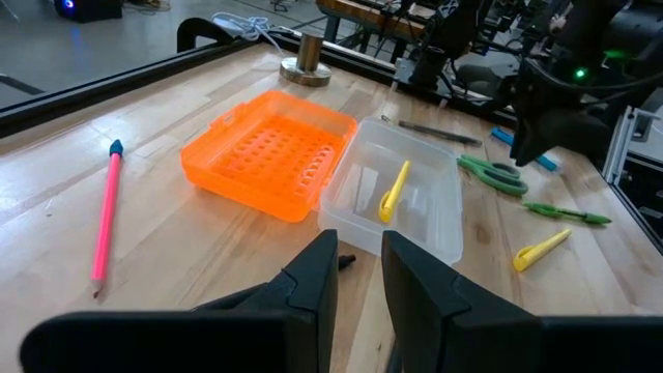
Which way does the yellow pen at [394, 192] slide in the picture if it's pulled toward the orange lid at [267, 152], left or right?
Options: left | right
=> left
If the image were rotated 180 degrees in its own plane, which side of the yellow pen at [394, 192] would the orange lid at [267, 152] be on, right or left?
Options: right | left
=> right
